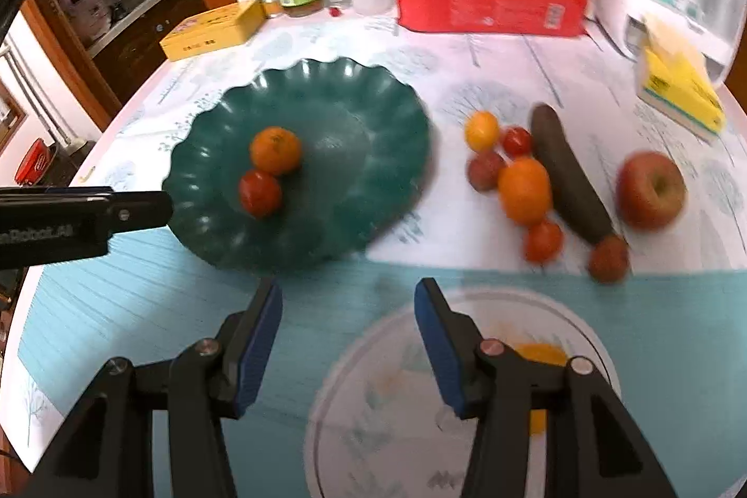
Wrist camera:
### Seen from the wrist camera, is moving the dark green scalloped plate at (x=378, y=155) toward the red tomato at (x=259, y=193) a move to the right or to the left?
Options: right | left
left

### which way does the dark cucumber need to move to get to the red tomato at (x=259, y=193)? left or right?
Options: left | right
left

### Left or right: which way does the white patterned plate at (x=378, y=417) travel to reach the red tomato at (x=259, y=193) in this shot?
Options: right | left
left

